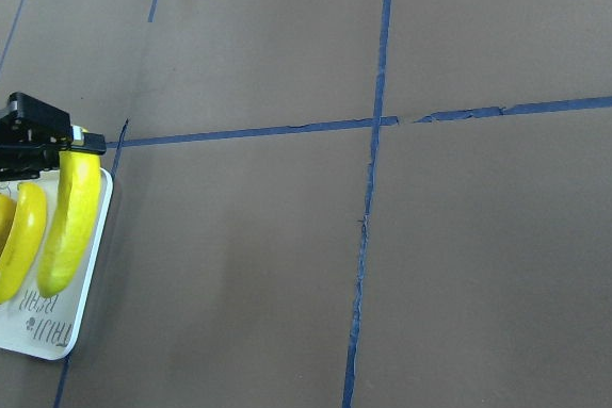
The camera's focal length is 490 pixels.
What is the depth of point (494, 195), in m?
0.453
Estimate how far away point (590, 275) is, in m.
0.400
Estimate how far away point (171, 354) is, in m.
0.572
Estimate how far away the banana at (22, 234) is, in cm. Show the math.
Physical size ≈ 17.7 cm
Edges: (3, 301), (37, 186)
Size in the image = √((37 - 3)² + (301 - 186)²) = 120 px
Depth = focal length · physical size / size in the image = 490 · 17.7 / 120 = 72.3 cm
